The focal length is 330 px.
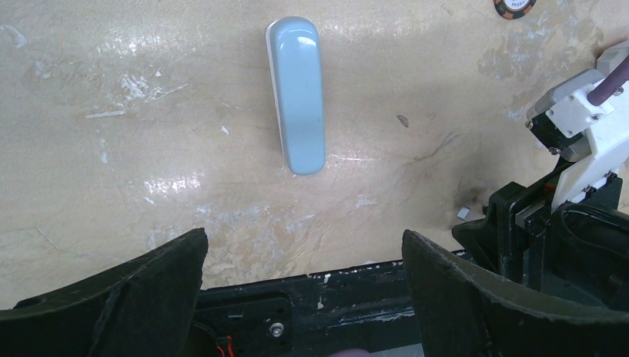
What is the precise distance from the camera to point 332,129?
0.272 m

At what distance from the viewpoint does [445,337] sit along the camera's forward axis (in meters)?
0.097

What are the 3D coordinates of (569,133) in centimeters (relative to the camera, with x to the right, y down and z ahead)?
(13.5, -2.4, 17.0)

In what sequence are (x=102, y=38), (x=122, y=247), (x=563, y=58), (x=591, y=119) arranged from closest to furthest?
(x=591, y=119), (x=102, y=38), (x=122, y=247), (x=563, y=58)

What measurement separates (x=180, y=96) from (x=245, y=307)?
19.2cm

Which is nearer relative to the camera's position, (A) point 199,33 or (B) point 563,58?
(A) point 199,33

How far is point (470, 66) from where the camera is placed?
0.277 m

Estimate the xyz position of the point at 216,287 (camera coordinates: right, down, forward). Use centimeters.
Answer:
(-8.9, 9.9, 30.1)

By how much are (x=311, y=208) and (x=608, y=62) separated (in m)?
0.296

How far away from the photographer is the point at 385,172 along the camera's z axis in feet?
0.968

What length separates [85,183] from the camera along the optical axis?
24.9 cm

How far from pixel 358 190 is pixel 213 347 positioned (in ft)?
0.619

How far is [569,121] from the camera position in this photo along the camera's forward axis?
16.9 cm

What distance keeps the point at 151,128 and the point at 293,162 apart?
0.357ft

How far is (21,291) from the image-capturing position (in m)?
0.266

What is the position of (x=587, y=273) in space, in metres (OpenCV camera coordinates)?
(0.163, 0.057, 0.191)

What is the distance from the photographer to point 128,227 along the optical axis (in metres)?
0.266

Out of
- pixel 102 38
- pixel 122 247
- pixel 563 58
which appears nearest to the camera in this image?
pixel 102 38

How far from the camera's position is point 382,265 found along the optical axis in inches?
12.88

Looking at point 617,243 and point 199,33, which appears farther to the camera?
point 199,33

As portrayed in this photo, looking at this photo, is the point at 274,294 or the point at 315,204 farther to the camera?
the point at 274,294

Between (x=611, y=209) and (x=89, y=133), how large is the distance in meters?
0.352
